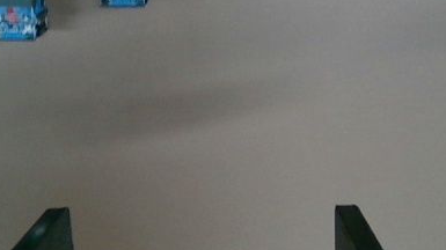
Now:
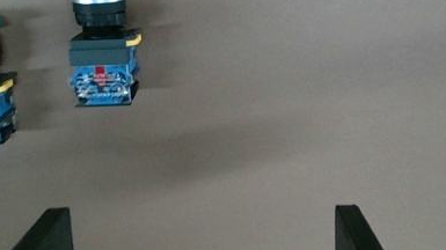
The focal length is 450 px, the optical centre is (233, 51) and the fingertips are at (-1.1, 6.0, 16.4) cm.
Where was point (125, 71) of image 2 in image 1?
out of view
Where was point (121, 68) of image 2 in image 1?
out of view
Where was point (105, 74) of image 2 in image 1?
out of view
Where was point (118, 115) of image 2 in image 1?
[134, 17]
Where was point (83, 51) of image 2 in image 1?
out of view
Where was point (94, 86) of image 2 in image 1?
out of view
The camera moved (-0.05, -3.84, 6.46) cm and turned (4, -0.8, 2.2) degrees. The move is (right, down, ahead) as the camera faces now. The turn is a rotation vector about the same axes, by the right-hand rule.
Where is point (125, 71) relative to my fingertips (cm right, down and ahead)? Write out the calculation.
Same point in image 1: out of view, so can't triangulate
Depth ≈ 25.8 cm
Right of the camera = (x - centre x) × depth / focal length = (125 - 233) × 25.8 / 450 = -6.2 cm
Down from the camera = (y - centre y) × depth / focal length = (71 - 51) × 25.8 / 450 = 1.1 cm
From the fingertips = (right, down, depth) - fingertips = (-6.2, 1.1, 25.8) - (-1.1, 6.0, 16.4) = (-5.1, -4.9, 9.4) cm
Between the fingers? no
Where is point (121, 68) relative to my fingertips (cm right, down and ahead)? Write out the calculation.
Same point in image 1: out of view, so can't triangulate
Depth ≈ 25.7 cm
Right of the camera = (x - centre x) × depth / focal length = (121 - 233) × 25.7 / 450 = -6.4 cm
Down from the camera = (y - centre y) × depth / focal length = (68 - 51) × 25.7 / 450 = 1.0 cm
From the fingertips = (right, down, depth) - fingertips = (-6.4, 1.0, 25.7) - (-1.1, 6.0, 16.4) = (-5.3, -5.0, 9.3) cm
Between the fingers? no
